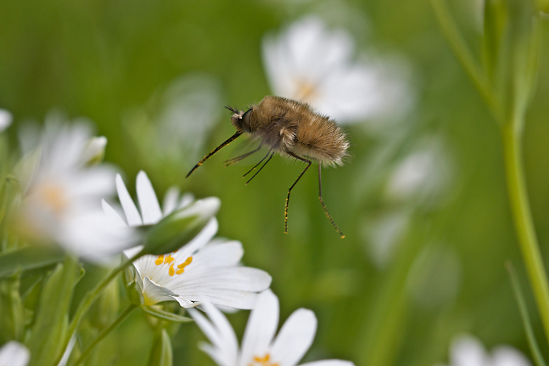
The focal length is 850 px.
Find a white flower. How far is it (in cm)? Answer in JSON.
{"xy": [192, 258], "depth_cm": 7.6}
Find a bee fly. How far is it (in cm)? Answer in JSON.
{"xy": [289, 138], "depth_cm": 9.4}
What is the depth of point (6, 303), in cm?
6.7
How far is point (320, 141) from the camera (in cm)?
9.4
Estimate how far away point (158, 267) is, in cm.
7.7
